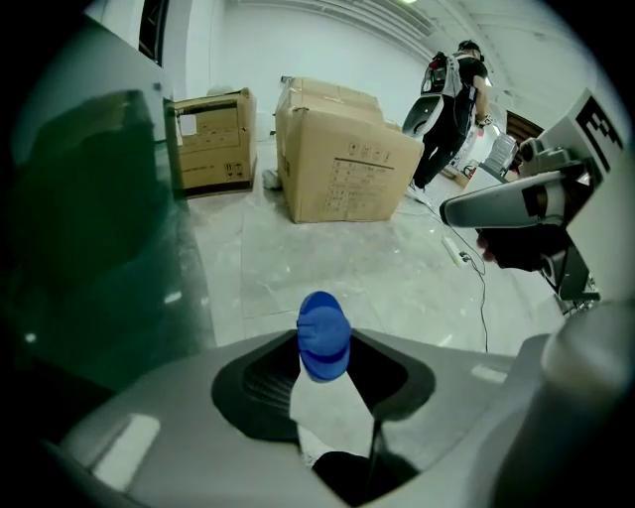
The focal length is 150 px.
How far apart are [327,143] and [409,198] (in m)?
1.041

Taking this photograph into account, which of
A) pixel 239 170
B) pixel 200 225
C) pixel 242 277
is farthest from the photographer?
pixel 239 170

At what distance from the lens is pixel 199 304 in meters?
0.299

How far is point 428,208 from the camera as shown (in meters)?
1.075

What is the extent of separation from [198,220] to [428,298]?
105.0 cm

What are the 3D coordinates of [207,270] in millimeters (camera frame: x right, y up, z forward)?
(-370, -46, 436)

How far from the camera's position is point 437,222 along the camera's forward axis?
3.118ft

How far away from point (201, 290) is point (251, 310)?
14.8 centimetres

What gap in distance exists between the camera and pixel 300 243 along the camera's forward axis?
579 millimetres

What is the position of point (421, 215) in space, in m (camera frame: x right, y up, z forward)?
(0.758, 0.302, 0.953)

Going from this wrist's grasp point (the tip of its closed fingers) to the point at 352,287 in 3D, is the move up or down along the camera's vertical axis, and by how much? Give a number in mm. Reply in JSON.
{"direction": "down", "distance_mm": 50}

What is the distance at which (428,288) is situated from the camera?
1.779 ft

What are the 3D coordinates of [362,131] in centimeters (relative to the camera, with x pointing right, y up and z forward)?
(14.7, 41.4, 39.7)

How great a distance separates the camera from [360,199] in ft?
2.053

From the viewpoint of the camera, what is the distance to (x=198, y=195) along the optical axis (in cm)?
68.1

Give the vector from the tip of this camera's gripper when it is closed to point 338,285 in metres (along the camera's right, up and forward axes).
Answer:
(0.061, -0.042, 0.381)

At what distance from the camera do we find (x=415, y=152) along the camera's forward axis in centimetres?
48.5

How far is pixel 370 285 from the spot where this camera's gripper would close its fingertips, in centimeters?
44.2

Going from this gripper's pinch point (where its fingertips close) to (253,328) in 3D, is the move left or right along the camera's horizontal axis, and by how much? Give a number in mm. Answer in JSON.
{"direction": "left", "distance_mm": 180}

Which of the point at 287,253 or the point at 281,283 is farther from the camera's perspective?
the point at 287,253

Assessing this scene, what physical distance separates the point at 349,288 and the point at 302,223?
1.154ft

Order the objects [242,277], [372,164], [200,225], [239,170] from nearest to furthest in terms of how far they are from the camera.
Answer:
[242,277]
[372,164]
[200,225]
[239,170]

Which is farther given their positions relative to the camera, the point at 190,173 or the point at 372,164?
the point at 190,173

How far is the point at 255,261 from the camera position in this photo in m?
0.493

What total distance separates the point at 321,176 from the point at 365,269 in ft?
1.251

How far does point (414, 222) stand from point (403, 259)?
40.9 centimetres

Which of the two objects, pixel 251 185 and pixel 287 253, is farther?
pixel 251 185
